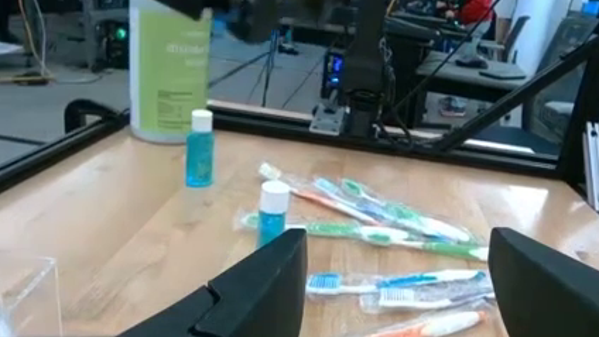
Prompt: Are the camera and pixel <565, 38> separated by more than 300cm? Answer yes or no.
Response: no

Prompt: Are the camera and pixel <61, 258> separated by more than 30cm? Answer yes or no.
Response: yes

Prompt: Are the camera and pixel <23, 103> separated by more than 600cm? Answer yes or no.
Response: no

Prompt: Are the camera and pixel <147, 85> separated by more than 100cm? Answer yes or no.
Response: no

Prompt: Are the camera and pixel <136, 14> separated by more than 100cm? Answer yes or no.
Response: no

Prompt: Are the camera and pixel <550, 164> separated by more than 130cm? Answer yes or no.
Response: no

